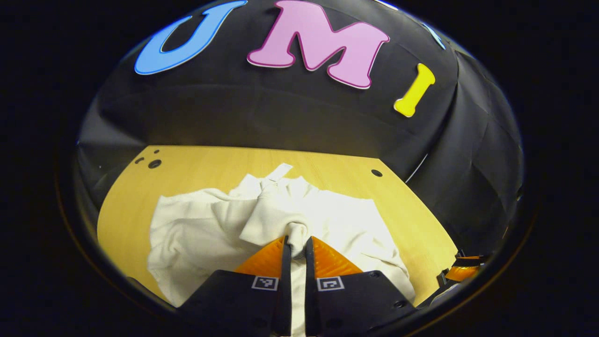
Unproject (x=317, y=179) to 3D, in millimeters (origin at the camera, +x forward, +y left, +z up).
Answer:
(420, -50, -22)

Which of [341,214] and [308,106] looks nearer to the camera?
[341,214]

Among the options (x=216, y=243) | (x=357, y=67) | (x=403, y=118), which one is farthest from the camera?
(x=403, y=118)

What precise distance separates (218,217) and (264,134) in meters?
0.325

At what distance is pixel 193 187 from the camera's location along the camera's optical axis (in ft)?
1.000

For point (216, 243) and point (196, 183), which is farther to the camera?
point (196, 183)

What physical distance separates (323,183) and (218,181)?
0.920ft

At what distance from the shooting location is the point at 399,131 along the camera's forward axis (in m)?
0.491

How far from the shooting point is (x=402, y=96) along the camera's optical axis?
36.8 centimetres

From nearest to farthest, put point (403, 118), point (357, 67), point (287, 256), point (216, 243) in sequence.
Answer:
1. point (287, 256)
2. point (216, 243)
3. point (357, 67)
4. point (403, 118)

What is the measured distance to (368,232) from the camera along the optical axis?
0.840ft

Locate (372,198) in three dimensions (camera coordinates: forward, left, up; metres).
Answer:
(0.388, -0.211, -0.085)

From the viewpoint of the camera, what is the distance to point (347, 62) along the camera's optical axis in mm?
287

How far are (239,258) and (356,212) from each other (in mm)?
264

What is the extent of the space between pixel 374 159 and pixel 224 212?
625 mm

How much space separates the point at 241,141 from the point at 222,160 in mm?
97

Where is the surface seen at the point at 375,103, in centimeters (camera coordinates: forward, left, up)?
(39.1, -24.7, 25.2)

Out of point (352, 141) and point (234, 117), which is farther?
point (352, 141)

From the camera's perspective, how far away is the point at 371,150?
568mm

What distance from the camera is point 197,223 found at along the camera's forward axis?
207 millimetres

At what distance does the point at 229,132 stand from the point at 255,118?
10.0 centimetres

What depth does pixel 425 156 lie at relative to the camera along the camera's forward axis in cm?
59.5

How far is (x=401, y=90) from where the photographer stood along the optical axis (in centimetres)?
34.7
